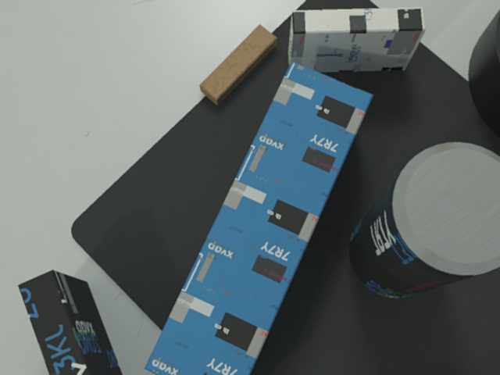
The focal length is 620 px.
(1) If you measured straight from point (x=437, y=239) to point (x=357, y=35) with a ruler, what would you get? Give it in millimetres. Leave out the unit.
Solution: 155
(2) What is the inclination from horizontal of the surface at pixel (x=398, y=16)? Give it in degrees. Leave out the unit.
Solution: 0
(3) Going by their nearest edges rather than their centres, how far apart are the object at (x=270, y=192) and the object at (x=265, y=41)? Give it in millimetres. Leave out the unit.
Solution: 31
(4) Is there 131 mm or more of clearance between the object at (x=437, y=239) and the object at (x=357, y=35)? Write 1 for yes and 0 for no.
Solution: 0
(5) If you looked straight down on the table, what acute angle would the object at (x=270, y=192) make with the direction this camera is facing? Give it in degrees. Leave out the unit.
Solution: 29
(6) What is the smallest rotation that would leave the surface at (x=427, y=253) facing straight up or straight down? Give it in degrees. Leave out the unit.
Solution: 43
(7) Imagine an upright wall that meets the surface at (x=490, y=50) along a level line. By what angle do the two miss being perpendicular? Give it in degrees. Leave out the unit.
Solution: 90
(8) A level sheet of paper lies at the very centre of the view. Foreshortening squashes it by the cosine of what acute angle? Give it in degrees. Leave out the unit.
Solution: 14
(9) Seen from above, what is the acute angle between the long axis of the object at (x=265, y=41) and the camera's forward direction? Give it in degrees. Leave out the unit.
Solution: 46
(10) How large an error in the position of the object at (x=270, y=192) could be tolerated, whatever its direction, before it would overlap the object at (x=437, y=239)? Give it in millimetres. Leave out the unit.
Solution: 22
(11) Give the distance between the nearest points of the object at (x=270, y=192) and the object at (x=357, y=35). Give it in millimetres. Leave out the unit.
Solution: 20
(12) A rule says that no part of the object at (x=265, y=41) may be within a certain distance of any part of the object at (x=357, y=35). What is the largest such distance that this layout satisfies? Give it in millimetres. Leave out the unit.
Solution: 9
